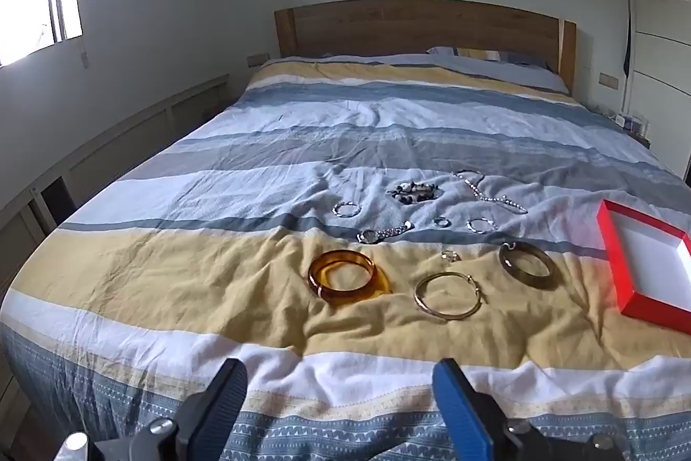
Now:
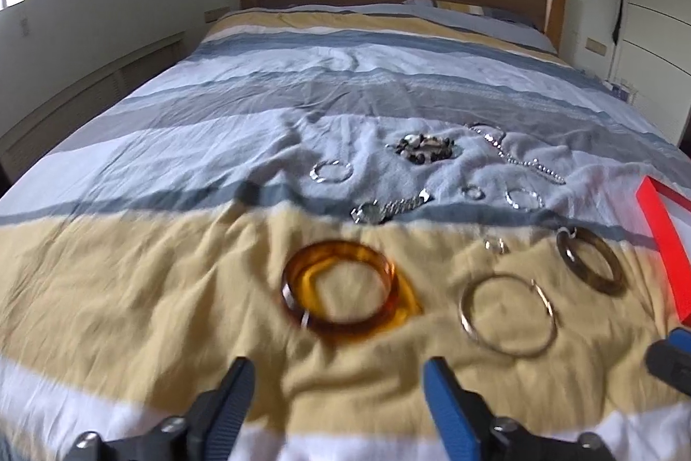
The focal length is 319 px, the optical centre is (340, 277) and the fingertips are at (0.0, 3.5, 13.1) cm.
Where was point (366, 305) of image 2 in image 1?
[357, 286]
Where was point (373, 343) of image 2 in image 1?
[356, 304]
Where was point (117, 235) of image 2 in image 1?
[198, 244]
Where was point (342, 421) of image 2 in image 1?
[335, 346]
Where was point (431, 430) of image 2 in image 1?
[386, 352]
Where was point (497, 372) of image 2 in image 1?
[433, 326]
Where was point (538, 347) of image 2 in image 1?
[464, 313]
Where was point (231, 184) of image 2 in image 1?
[279, 216]
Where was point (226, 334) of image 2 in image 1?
[273, 299]
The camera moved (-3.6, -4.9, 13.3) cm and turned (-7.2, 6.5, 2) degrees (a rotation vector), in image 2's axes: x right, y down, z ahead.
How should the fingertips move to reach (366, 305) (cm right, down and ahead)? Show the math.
In image 1: (357, 286)
Lens distortion: small
Corrected for the turn = (357, 286) rotated by (7.2, -6.5, -2) degrees = (320, 246)
Parallax in y = 246 − 305 = -59 px
Pixels from centre = 246 − 277 = -31 px
Depth = (focal length × move down − pixels from centre × move ahead) ÷ parallax = (319 × (-4.9) − (-31) × 13.3) ÷ (-59) = (-1563.1 − (-412.3)) ÷ (-59) = -1150.8 ÷ (-59) = 19.5 cm
Right of the camera = (x − centre x) × depth ÷ focal length = (366 − 340) × 19.5 ÷ 319 = 1.6 cm
Down from the camera = (y − centre y) × depth ÷ focal length = (305 − 277) × 19.5 ÷ 319 = 1.7 cm
From the fingertips = (right, down, depth) − fingertips = (1.6, 1.7, 19.5) − (0.0, 3.5, 13.1) = (1.6, -1.8, 6.4) cm
Is that point where the fingertips would close? no
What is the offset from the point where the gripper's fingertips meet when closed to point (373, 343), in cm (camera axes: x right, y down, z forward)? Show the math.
In image 1: (356, 304)
Lens distortion: small
Corrected for the turn = (356, 304) rotated by (7.2, -6.5, -2) degrees = (320, 264)
Parallax in y = 264 − 343 = -79 px
Pixels from centre = 264 − 277 = -13 px
Depth = (focal length × move down − pixels from centre × move ahead) ÷ parallax = (319 × (-4.9) − (-13) × 13.3) ÷ (-79) = (-1563.1 − (-172.9)) ÷ (-79) = -1390.2 ÷ (-79) = 17.6 cm
Right of the camera = (x − centre x) × depth ÷ focal length = (373 − 340) × 17.6 ÷ 319 = 1.8 cm
Down from the camera = (y − centre y) × depth ÷ focal length = (343 − 277) × 17.6 ÷ 319 = 3.6 cm
From the fingertips = (right, down, depth) − fingertips = (1.8, 3.6, 17.6) − (0.0, 3.5, 13.1) = (1.8, 0.1, 4.5) cm
Is that point where the fingertips would close? no
